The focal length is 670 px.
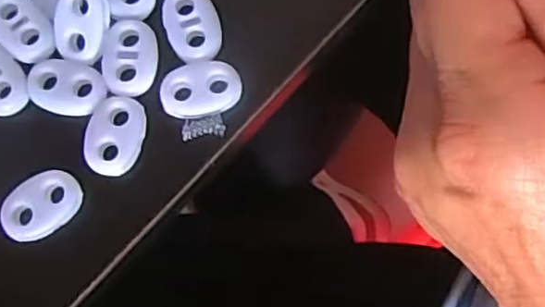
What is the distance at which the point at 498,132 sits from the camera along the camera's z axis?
132 mm

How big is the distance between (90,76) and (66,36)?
1.3 cm

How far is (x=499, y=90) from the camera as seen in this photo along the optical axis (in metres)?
0.13

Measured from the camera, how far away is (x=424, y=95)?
0.15 meters

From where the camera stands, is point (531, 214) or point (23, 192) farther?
point (23, 192)

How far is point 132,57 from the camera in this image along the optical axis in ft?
0.62

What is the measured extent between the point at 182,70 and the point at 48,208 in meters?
0.05

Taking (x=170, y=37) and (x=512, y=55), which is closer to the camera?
(x=512, y=55)

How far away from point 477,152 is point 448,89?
0.049 ft

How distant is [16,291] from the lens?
597mm

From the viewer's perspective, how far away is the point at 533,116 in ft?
0.42

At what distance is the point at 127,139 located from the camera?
0.19 metres

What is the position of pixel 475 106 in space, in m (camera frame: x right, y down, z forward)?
(0.041, -0.009, 0.135)

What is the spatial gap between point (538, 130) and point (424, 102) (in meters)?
0.03

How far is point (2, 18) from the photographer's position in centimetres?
19.5

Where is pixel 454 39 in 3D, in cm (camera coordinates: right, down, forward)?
(3.8, -2.4, 14.1)

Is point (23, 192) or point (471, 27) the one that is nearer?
point (471, 27)

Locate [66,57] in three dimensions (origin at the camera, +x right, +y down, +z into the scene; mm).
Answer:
(-59, -27, 191)

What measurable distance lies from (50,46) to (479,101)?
12.3cm

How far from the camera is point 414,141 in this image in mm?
157
